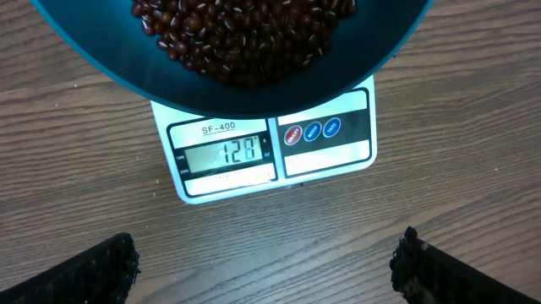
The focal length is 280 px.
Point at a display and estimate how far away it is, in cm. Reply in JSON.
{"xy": [235, 151], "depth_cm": 19.5}
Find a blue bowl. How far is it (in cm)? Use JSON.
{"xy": [96, 24], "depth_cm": 11.6}
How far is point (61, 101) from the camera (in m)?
0.192
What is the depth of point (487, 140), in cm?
23.4
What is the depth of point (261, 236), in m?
0.228
